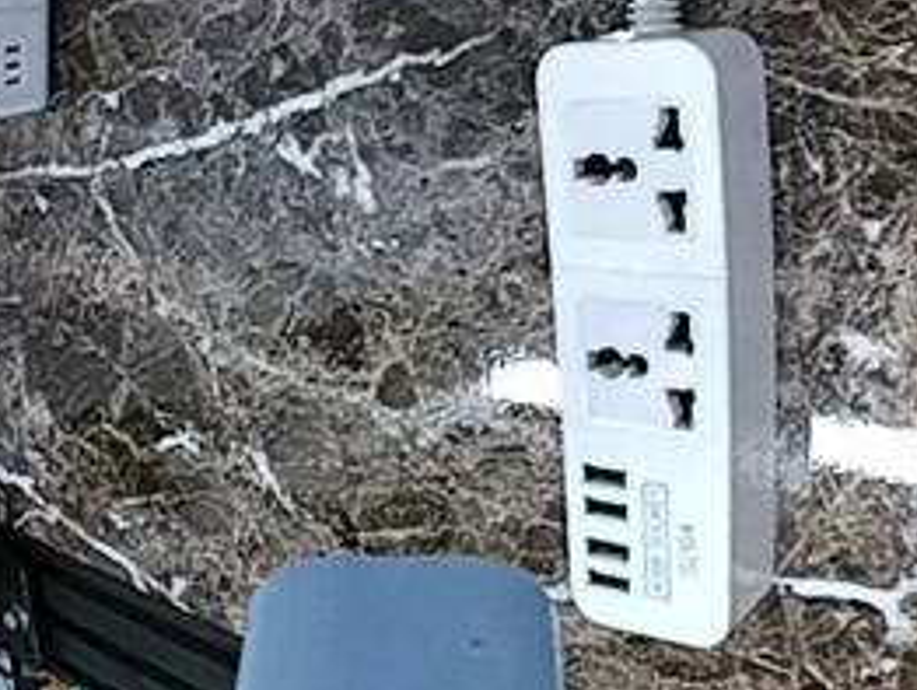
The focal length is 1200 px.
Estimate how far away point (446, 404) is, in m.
0.377
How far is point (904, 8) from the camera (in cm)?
25.9
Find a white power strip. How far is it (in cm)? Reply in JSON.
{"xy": [652, 120], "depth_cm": 27.5}
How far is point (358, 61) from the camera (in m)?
0.366
